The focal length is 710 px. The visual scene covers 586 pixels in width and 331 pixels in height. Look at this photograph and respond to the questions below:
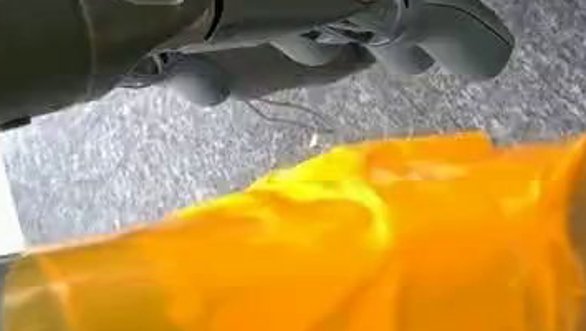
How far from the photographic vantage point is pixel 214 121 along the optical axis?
1.09 metres

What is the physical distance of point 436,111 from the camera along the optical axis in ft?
2.46

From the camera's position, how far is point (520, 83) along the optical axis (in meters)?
0.67

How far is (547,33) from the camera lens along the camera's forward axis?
66.0cm
